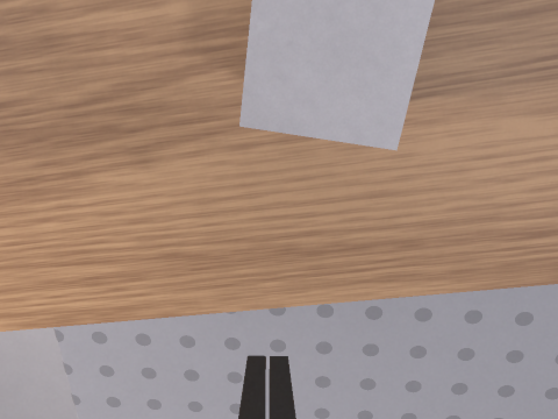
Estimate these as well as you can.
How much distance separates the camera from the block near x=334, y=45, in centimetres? It's 16.7 centimetres away.
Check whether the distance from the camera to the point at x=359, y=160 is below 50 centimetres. yes
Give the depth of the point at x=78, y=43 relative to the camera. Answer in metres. It's 0.226 metres away.
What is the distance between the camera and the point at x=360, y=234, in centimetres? Its depth is about 25.8 centimetres.
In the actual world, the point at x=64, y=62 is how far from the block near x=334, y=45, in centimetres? Close to 12.7 centimetres.
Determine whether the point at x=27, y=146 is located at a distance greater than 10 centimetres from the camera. yes
